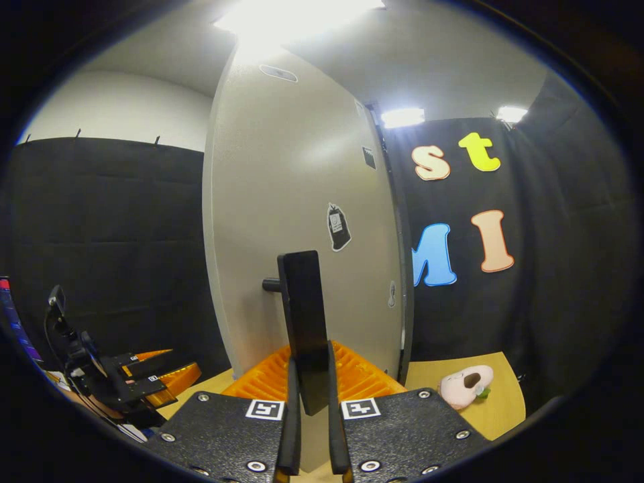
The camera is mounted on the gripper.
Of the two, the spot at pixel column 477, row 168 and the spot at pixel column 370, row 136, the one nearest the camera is the spot at pixel column 370, row 136.
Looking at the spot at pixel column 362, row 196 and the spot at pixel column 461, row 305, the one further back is the spot at pixel column 461, row 305.
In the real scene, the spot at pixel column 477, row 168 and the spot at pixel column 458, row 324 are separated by 845 mm, point to point.
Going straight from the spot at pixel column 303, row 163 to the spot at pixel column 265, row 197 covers 64 mm.
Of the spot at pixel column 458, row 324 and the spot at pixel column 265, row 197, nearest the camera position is the spot at pixel column 265, row 197.
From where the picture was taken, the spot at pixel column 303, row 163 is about 186 mm away.
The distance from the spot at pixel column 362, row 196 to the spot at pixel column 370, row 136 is 182 mm.
